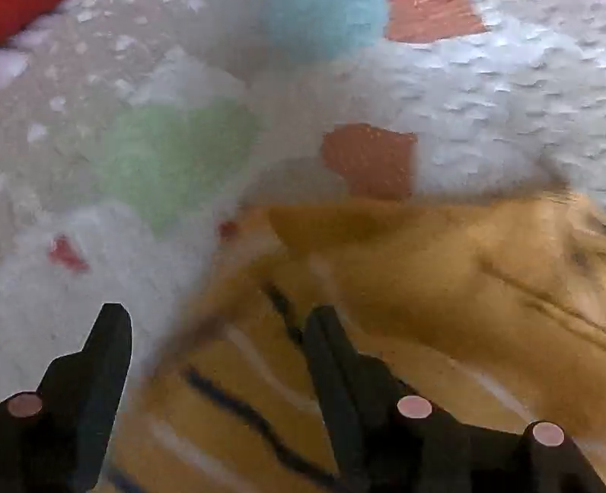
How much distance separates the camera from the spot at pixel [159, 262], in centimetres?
20.5 centimetres
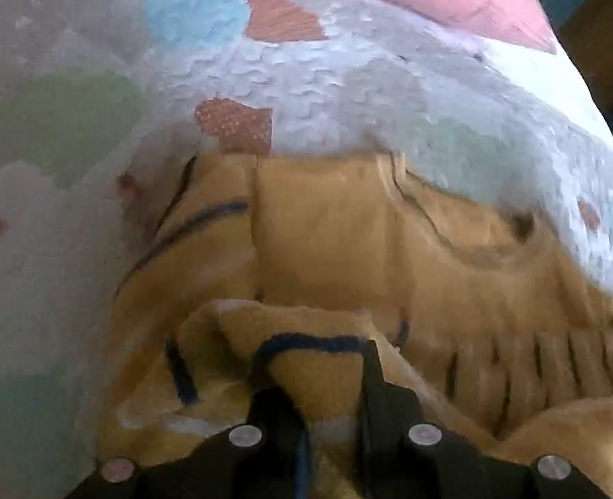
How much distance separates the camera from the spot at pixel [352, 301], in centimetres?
20.2 centimetres
